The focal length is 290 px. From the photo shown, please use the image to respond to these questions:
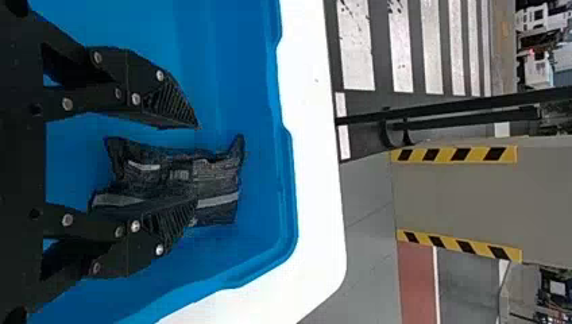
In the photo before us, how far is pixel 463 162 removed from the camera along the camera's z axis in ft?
6.269

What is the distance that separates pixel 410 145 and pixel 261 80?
2.414m

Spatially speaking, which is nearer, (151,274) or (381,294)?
(151,274)

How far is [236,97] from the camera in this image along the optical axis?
0.935ft

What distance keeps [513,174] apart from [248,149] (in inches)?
78.70

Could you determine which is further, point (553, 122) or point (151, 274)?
point (553, 122)

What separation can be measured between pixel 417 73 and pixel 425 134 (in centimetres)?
56.1

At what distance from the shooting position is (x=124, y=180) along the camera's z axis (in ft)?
0.700

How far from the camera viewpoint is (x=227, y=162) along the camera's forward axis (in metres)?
0.264

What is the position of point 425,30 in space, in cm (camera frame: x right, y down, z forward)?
(131.3, -126.5, 281.8)

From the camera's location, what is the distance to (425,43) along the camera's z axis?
2.816m

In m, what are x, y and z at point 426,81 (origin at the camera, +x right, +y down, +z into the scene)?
(1.330, -0.770, 2.831)

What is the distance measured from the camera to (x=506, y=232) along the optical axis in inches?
71.13

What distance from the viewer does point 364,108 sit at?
199.4 cm

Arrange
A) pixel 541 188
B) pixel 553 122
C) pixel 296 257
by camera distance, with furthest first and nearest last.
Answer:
pixel 553 122 > pixel 541 188 > pixel 296 257

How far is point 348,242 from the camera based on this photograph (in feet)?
6.052

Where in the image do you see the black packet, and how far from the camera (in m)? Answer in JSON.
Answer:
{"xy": [216, 174], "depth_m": 0.255}

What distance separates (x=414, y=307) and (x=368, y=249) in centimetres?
99.2
